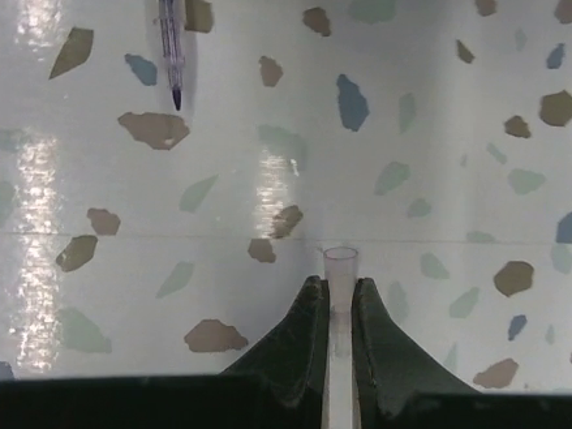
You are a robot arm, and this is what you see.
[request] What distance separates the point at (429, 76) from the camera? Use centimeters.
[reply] 18.8
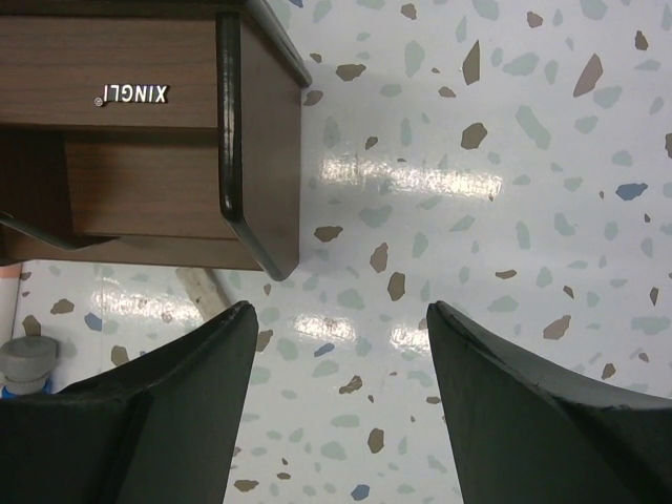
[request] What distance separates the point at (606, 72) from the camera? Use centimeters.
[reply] 26.1
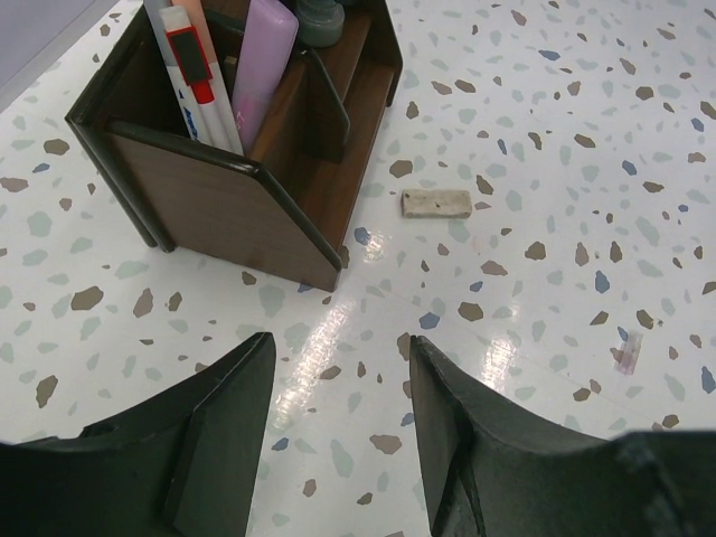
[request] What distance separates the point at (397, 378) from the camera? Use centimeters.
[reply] 30.1
